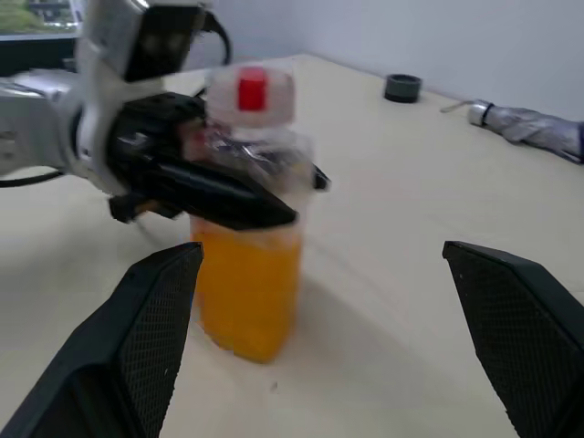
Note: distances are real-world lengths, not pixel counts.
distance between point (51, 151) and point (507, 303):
22.5 centimeters.
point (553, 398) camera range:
6.2 centimeters.
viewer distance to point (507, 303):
7.4 centimeters.
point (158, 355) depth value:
7.1 centimeters.
